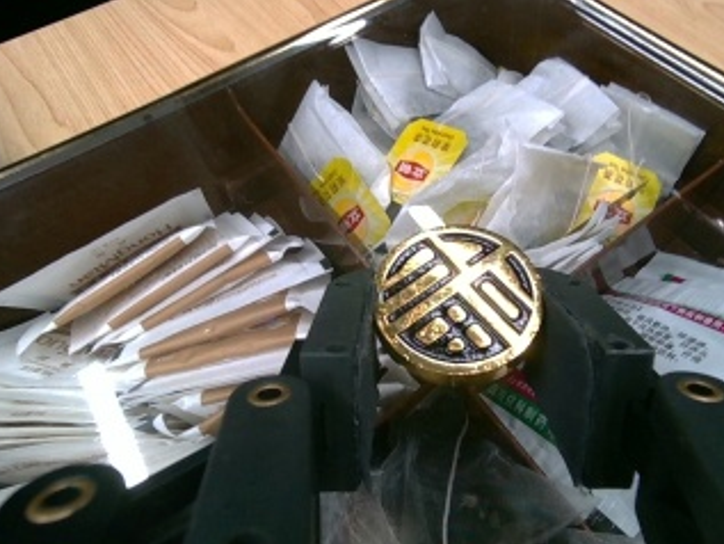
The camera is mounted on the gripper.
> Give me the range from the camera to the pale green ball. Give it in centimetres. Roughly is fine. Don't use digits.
Pale green ball not visible
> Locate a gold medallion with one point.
x=457, y=302
